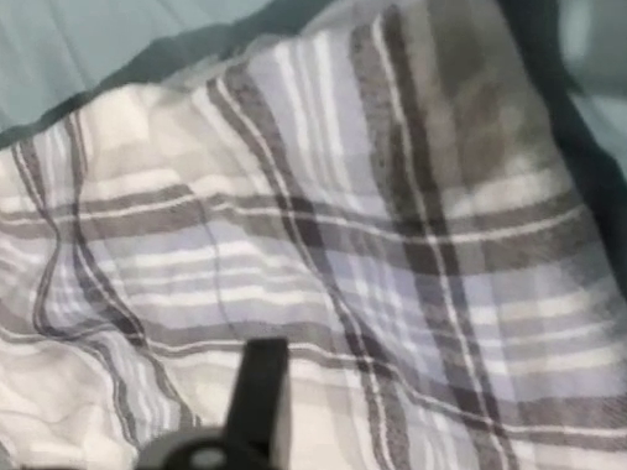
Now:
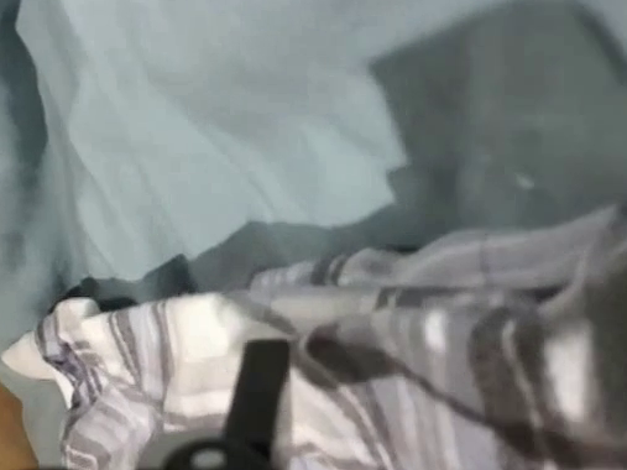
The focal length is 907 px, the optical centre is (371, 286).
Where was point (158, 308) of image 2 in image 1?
[71, 118]
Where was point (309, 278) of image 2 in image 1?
[217, 63]
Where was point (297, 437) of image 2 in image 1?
[210, 187]
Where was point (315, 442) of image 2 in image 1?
[228, 184]
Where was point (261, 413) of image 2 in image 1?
on the gripper
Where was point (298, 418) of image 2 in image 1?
[214, 162]
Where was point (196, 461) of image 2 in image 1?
on the gripper
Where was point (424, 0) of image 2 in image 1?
out of view
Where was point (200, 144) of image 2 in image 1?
out of view
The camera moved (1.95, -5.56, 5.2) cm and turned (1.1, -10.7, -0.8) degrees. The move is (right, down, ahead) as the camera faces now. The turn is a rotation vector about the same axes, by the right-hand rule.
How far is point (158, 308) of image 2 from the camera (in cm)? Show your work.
Same point in image 1: (71, 118)
Lens distortion: small
With the camera's turn undone = (71, 118) rotated by (-1.1, 10.7, 0.8) degrees = (253, 140)
Disparity in y = 140 - 308 = -168 px
Pixels from centre = 140 - 286 = -146 px
Depth = (focal length × move down - pixels from centre × move ahead) / disparity = (907 × (-5.56) - (-146) × 5.2) / (-168) = (-5042.92 - (-759.2)) / (-168) = -4283.72 / (-168) = 25.5 cm
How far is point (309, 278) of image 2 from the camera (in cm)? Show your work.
Same point in image 1: (217, 63)
Lens distortion: small
With the camera's turn undone = (217, 63) rotated by (-1.1, 10.7, 0.8) degrees = (391, 83)
Disparity in y = 83 - 278 = -195 px
Pixels from centre = 83 - 286 = -203 px
Depth = (focal length × move down - pixels from centre × move ahead) / disparity = (907 × (-5.56) - (-203) × 5.2) / (-195) = (-5042.92 - (-1055.6)) / (-195) = -3987.32 / (-195) = 20.4 cm
